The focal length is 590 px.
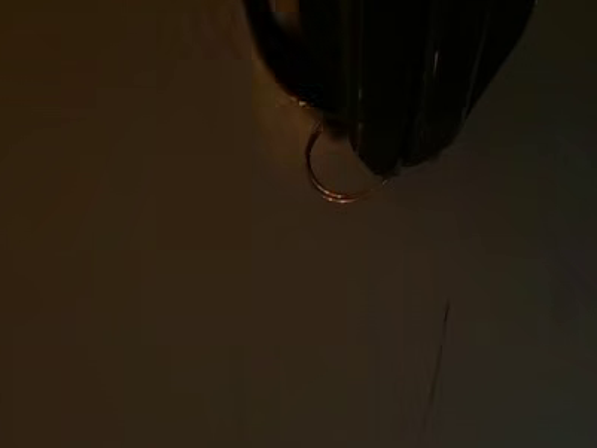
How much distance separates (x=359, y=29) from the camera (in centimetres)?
7.0

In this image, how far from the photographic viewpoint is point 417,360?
0.11 meters

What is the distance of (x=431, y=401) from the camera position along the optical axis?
0.11 meters

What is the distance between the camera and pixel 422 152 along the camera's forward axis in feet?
0.29

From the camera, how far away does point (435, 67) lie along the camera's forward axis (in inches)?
2.85
